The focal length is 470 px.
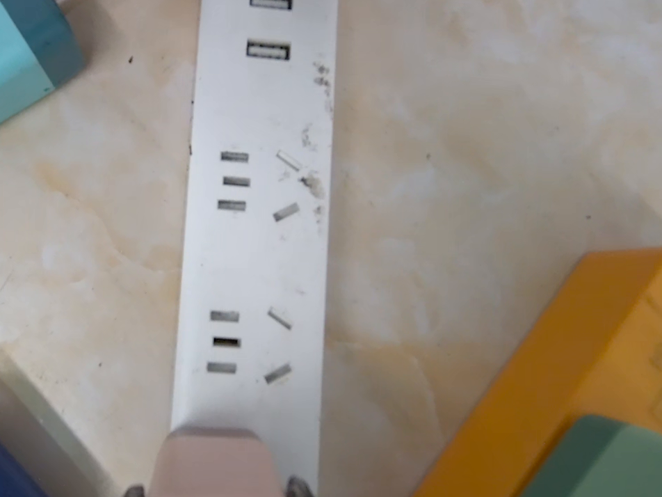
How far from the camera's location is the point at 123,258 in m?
0.137

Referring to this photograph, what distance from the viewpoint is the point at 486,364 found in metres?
0.174

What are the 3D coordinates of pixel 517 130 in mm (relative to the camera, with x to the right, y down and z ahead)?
(62, -39, 187)

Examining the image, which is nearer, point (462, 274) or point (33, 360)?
point (33, 360)

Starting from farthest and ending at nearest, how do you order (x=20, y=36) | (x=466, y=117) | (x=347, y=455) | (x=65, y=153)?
1. (x=466, y=117)
2. (x=347, y=455)
3. (x=65, y=153)
4. (x=20, y=36)

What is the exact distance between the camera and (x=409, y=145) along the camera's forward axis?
173mm

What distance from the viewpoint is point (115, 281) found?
136 mm

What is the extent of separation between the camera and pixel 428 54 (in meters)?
0.179

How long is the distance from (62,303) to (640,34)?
22.5 centimetres

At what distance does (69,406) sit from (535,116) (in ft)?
0.603

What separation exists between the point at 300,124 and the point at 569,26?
0.119m

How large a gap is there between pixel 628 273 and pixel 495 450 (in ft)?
0.207

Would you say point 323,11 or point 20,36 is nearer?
point 20,36

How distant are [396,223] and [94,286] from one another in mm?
102

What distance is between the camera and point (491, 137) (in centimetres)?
18.4

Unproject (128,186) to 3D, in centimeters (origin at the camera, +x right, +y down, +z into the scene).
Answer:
(-6.5, -1.9, 14.0)

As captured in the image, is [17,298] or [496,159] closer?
[17,298]

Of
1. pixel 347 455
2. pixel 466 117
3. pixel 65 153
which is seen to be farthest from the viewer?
pixel 466 117

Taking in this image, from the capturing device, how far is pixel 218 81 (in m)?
0.130

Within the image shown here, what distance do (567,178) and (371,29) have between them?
0.278ft

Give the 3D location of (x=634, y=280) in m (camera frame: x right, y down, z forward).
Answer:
(0.083, 0.009, 0.162)

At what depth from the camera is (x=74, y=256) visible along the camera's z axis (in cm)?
13.2

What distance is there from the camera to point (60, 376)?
0.128 m
